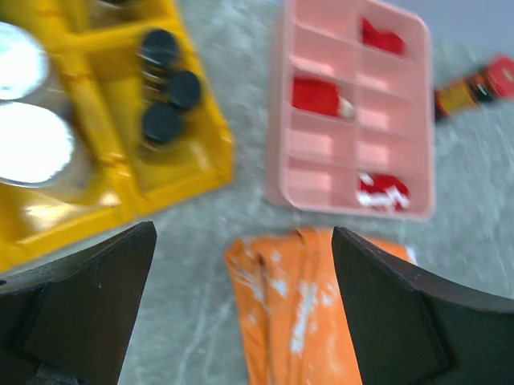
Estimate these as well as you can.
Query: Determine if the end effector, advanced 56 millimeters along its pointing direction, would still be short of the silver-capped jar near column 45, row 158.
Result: Yep
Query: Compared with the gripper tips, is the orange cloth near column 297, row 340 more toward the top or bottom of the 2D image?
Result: The orange cloth near column 297, row 340 is nearer the bottom of the 2D image than the gripper tips.
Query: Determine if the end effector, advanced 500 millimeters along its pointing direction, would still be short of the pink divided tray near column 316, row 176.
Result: Nope
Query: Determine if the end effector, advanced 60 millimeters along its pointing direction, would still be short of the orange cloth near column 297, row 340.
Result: Nope
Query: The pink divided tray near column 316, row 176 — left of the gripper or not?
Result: Nope
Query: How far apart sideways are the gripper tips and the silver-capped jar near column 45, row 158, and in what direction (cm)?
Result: Something like 14.2 centimeters to the left.
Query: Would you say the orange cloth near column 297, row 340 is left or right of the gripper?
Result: Right!
